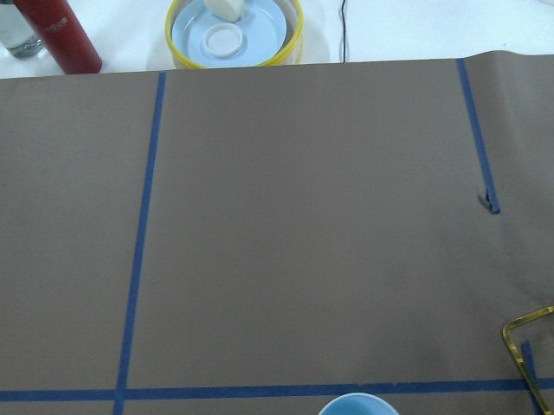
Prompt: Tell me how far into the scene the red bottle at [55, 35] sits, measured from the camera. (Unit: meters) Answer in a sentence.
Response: Measured from the camera, the red bottle at [55, 35] is 0.574 m away.

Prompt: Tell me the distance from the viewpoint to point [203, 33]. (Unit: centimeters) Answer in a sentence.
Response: From where the picture was taken, point [203, 33] is about 66.3 cm away.

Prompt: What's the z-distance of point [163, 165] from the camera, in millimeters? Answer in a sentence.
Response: From the viewpoint of this photo, point [163, 165] is 490 mm away.

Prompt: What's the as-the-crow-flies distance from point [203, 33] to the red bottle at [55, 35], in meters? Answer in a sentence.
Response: The segment joining point [203, 33] and the red bottle at [55, 35] has a length of 0.219 m.

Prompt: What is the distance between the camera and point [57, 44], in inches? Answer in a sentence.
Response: Along the camera's viewing axis, point [57, 44] is 23.1 in out.

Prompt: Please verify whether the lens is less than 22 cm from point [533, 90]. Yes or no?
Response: No.

